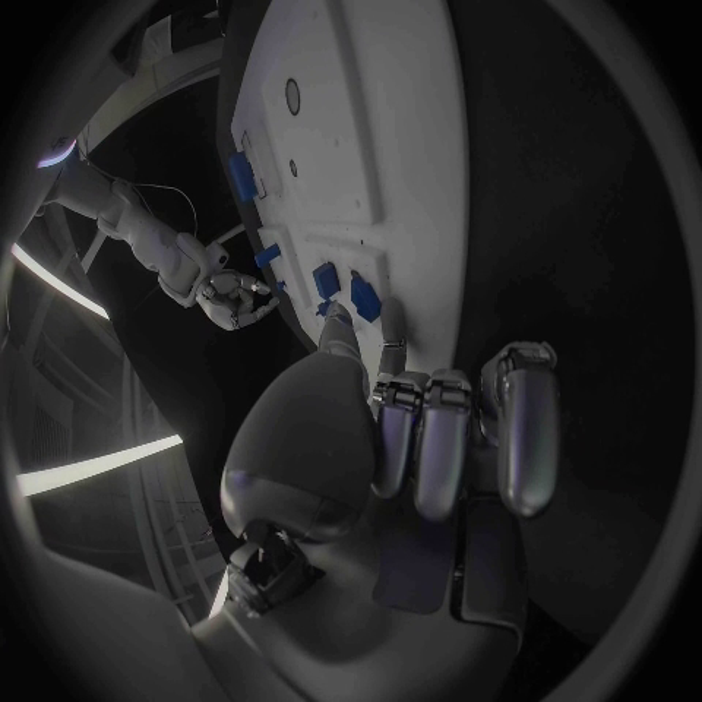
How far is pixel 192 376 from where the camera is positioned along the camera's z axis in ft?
3.531

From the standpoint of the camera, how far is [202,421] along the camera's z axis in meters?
1.115

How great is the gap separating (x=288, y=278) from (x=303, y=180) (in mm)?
171

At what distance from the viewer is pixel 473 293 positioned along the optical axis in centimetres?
8.9

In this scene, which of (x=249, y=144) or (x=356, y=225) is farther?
(x=249, y=144)

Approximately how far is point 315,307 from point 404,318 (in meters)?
0.189

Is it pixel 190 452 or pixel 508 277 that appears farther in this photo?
pixel 190 452

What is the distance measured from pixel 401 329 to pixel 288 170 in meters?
0.151

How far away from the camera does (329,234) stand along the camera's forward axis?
0.524ft

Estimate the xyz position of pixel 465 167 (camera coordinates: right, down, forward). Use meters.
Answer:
(0.043, -0.058, 0.057)

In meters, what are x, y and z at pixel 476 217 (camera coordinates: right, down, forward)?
(0.053, -0.047, 0.069)

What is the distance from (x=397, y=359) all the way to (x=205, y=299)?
38.3 cm

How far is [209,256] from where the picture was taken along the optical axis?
317 mm

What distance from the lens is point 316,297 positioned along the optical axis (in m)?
0.268

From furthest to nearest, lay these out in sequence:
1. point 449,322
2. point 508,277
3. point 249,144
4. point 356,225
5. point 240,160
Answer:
1. point 240,160
2. point 249,144
3. point 356,225
4. point 449,322
5. point 508,277

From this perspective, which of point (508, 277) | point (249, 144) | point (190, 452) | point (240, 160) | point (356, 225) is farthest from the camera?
point (190, 452)

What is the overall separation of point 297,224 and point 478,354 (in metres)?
0.208

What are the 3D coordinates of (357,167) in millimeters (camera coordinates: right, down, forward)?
(2, -78, 87)

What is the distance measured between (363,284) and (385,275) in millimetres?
16

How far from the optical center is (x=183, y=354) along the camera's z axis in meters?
1.037

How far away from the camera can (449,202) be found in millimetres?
69

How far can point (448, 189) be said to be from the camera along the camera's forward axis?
6.7 centimetres

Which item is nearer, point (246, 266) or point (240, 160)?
point (240, 160)
